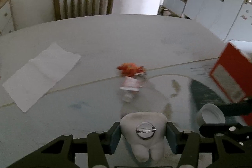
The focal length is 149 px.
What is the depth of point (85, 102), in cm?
23.6
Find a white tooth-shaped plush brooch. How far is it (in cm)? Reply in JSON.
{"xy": [144, 132], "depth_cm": 14.2}
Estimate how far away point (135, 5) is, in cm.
116.1
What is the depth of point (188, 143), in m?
0.088
